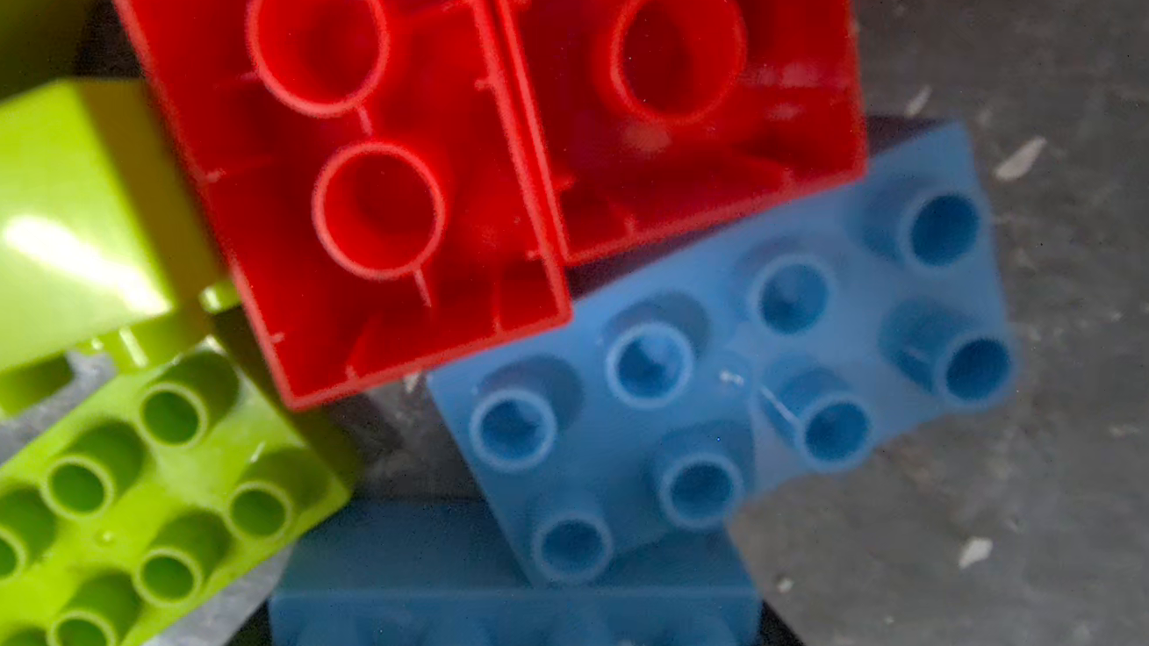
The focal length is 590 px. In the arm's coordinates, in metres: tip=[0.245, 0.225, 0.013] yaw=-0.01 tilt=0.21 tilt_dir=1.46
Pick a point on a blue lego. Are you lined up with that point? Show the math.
Blue lego: at (749, 355)
Spot straight below the gripper: (510, 588)
Gap right in the picture ≈ 0.027 m
Gap up in the picture ≈ 0.047 m
Picture right, in the arm's axes = (cos(yaw), sin(yaw)) = (cos(-0.01), sin(-0.01)) = (1.000, -0.010)
Picture up, in the arm's axes = (-sin(yaw), cos(yaw)) = (0.010, 1.000)
Move = gap right * picture right + gap up * picture up = 0.027 * (1.000, -0.010) + 0.047 * (0.010, 1.000) = (0.027, 0.047) m
Target = tip + move = (0.245, 0.225) + (0.027, 0.047) = (0.272, 0.272) m
Length of the move = sqrt(0.027^2 + 0.047^2) = 0.054 m
Lined up (within 0.02 m)? 0.054 >= 0.02, so no
